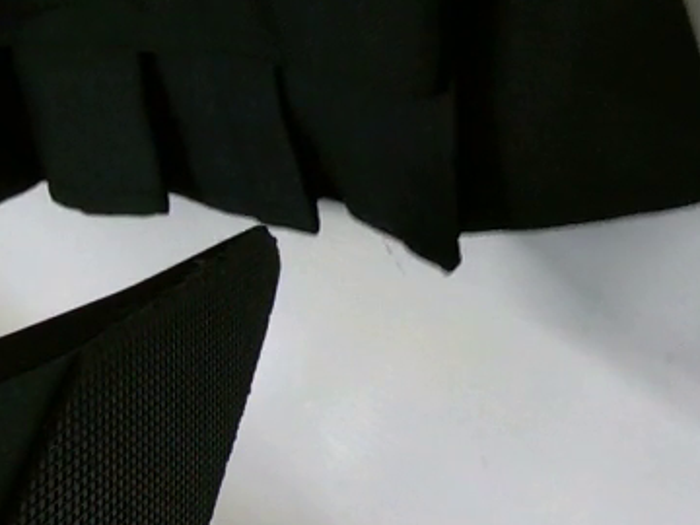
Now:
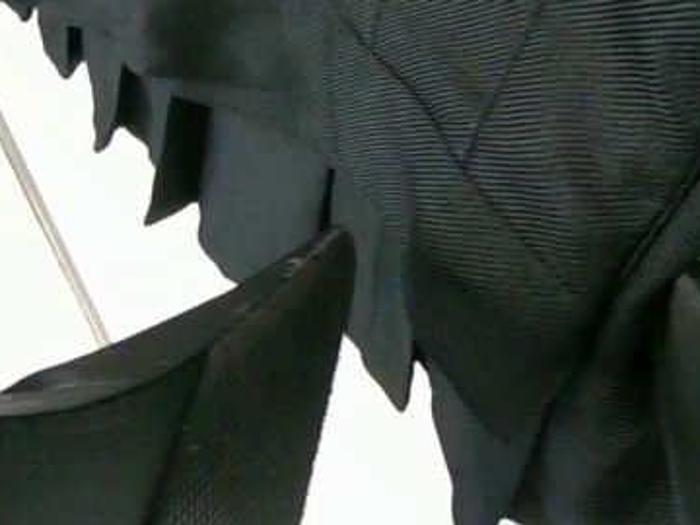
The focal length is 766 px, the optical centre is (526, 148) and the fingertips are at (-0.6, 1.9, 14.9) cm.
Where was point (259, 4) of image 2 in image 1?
out of view
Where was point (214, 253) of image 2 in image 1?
[75, 199]
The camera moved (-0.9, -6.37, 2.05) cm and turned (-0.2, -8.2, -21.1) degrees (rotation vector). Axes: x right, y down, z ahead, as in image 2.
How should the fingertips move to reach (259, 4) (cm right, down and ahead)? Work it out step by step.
Same point in image 1: out of view, so can't triangulate
Depth ~ 18.5 cm
Right of the camera = (x - centre x) * depth / focal length = (259 - 526) * 18.5 / 766 = -6.4 cm
Down from the camera = (y - centre y) * depth / focal length = (4 - 148) * 18.5 / 766 = -3.5 cm
From the fingertips = (right, down, depth) - fingertips = (-6.4, -3.5, 18.5) - (-0.6, 1.9, 14.9) = (-5.8, -5.4, 3.6) cm
Between the fingers? no
